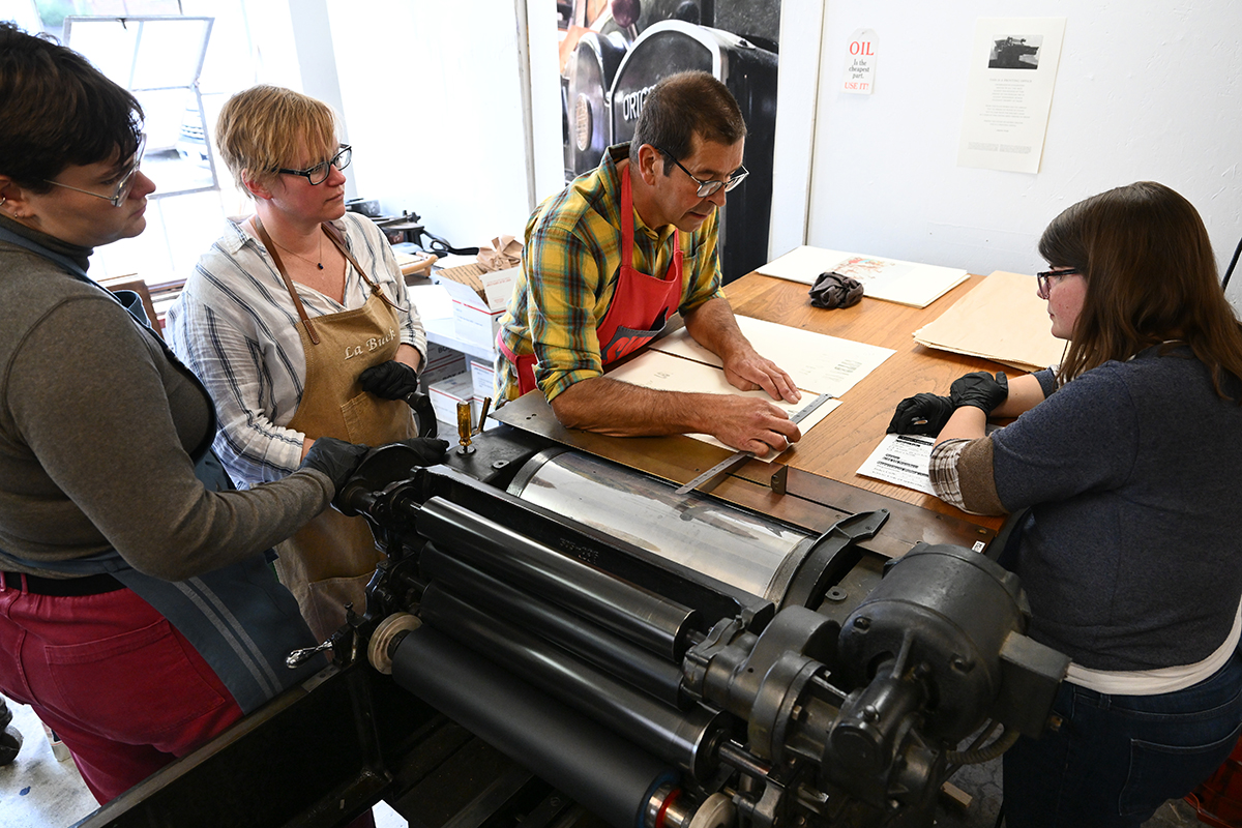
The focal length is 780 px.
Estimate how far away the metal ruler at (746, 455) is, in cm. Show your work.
Opposite edges: (682, 494), (831, 395)
Actual size ≈ 32.5 cm
Size in the image = √((831 − 682)² + (494 − 395)²) = 179 px
Depth = focal length × actual size ÷ size in the image = 780 × 32.5 ÷ 179 = 141.6 cm
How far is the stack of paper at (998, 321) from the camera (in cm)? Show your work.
Opposite edges: (919, 329), (1058, 363)
Actual size ≈ 36.4 cm
Size in the image = √((1058 − 919)² + (363 − 329)²) = 143 px
Depth = focal length × actual size ÷ size in the image = 780 × 36.4 ÷ 143 = 198.5 cm
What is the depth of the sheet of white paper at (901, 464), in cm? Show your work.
Opposite edges: (856, 470), (928, 470)
Actual size ≈ 13.3 cm
Size in the image = 928 − 856 = 72 px
Depth = focal length × actual size ÷ size in the image = 780 × 13.3 ÷ 72 = 144.1 cm
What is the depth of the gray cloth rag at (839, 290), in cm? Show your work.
Opposite edges: (808, 292), (863, 292)
Actual size ≈ 15.8 cm
Size in the image = 863 − 808 = 55 px
Depth = focal length × actual size ÷ size in the image = 780 × 15.8 ÷ 55 = 224.1 cm
